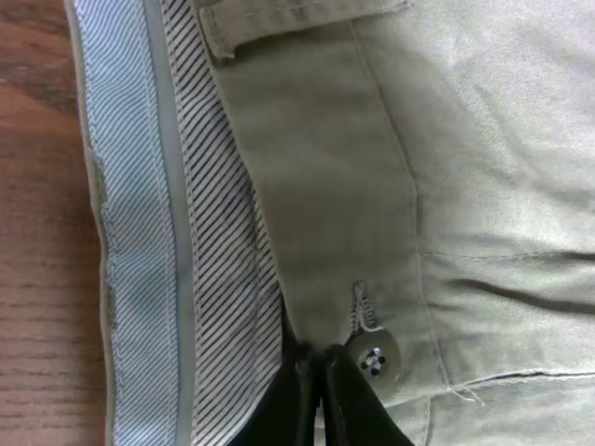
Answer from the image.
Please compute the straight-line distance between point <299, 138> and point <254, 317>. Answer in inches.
1.9 in
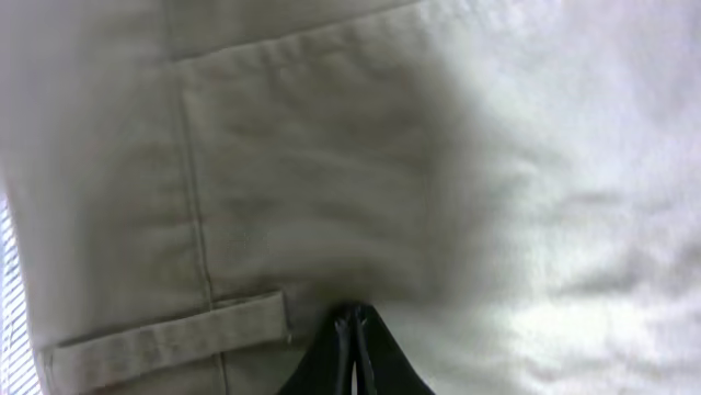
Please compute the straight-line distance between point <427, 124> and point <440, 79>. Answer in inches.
0.6 in
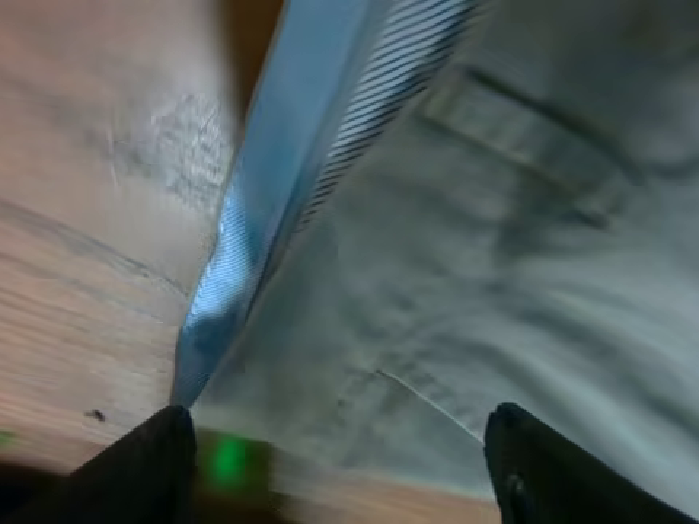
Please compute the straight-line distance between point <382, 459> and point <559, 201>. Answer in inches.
4.7 in
